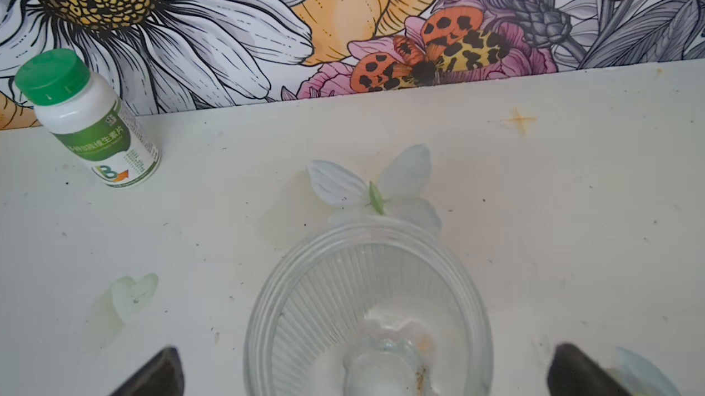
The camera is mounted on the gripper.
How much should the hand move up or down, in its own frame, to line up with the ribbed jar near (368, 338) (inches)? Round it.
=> Down 5 in
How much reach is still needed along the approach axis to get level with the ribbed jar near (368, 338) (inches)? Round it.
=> Roughly 4 in
